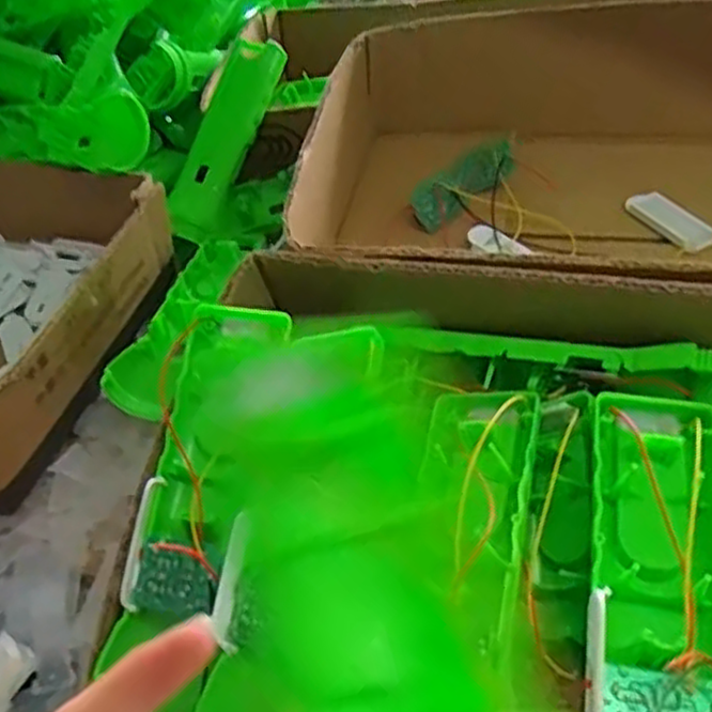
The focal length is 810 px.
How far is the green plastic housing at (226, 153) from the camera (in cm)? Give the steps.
Opposite edges: (257, 44), (189, 241)
True span ~ 14.9 cm
Span in pixels = sqrt((257 - 189)**2 + (241 - 44)**2) = 208 px
Distance = focal length * true span / span in pixels = 810 * 14.9 / 208 = 58.0 cm
